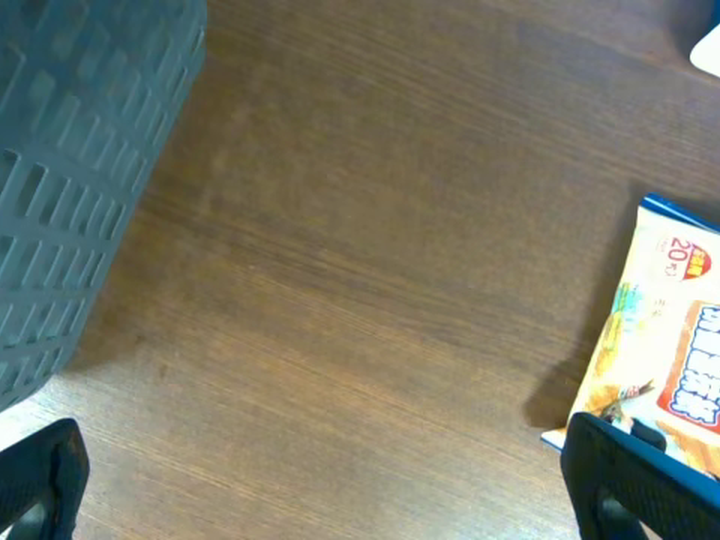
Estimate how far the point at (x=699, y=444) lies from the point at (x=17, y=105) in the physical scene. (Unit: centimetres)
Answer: 46.9 cm
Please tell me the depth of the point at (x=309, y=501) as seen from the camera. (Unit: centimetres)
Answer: 37.4 cm
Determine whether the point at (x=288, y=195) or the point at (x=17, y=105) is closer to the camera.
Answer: the point at (x=17, y=105)
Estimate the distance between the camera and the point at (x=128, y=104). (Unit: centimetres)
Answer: 28.3 cm
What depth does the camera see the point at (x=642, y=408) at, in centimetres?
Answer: 37.7 cm
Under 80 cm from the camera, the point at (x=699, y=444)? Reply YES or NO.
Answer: YES
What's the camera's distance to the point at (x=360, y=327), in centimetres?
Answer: 38.7 cm
